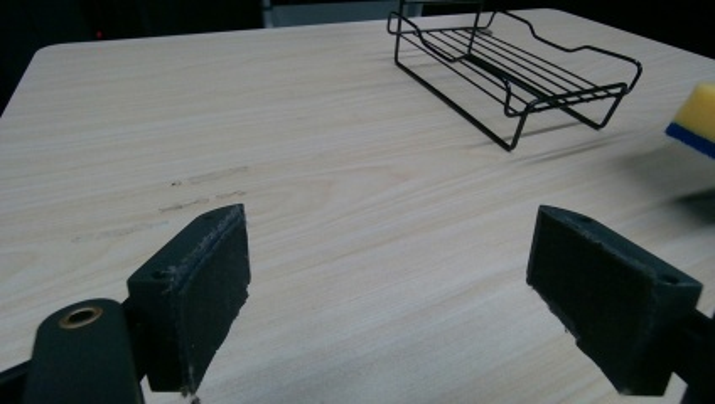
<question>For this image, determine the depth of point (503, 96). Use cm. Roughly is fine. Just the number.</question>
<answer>37</answer>
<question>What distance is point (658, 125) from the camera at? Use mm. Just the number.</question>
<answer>344</answer>
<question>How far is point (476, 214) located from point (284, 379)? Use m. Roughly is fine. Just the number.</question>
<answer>0.15</answer>
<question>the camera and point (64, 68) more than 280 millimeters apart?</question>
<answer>yes</answer>
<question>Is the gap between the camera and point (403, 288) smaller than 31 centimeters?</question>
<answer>yes</answer>
